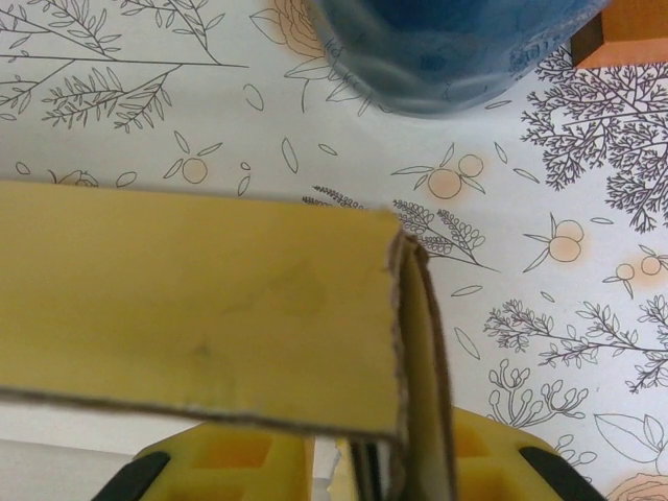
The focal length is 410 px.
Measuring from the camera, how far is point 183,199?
141 millimetres

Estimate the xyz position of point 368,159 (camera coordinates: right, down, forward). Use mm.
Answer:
(11, -32, 144)

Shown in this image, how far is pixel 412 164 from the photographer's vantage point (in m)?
0.14

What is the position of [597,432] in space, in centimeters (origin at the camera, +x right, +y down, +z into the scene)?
(9.2, 6.5, 14.3)

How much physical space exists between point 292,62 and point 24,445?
173 mm

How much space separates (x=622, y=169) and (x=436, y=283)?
7.6 cm

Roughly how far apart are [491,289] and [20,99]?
0.18 m

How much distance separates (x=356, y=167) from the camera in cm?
14.5

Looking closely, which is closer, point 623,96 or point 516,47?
point 516,47

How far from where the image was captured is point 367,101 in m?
0.14

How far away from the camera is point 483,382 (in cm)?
14.4

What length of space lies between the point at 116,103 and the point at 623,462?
22.3 cm

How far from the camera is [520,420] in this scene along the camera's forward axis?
0.14m

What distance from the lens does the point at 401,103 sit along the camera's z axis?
0.420 feet

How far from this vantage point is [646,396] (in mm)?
142

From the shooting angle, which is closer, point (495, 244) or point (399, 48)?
point (399, 48)
